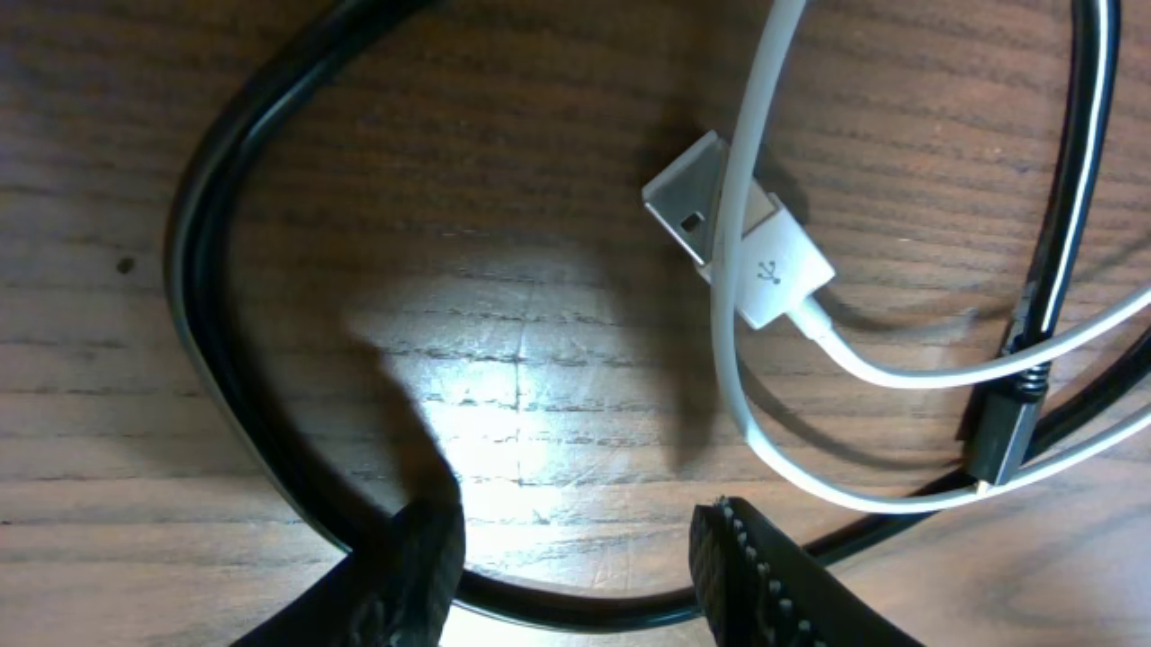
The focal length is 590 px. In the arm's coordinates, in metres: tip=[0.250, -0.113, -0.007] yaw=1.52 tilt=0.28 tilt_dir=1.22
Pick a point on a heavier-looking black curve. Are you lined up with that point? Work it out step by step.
Heavier-looking black curve: pixel (588, 613)
Going straight down, the gripper lands at: (563, 500)
Error right in the image ≈ 0.005 m
Error up in the image ≈ -0.035 m
Image right, in the arm's axes = (cos(yaw), sin(yaw)) = (cos(1.52), sin(1.52)) = (0.051, 0.999)
Image up, in the arm's axes = (-sin(yaw), cos(yaw)) = (-0.999, 0.051)
Move = error right × image right + error up × image up = 0.005 × (0.051, 0.999) + (-0.035) × (-0.999, 0.051) = (0.035, 0.003) m
Target = tip + move = (0.250, -0.113) + (0.035, 0.003) = (0.285, -0.110) m
Distance to move = √(0.035² + 0.003²) = 0.035 m
Lined up (within 0.02 m)? 0.035 ≥ 0.02, so no
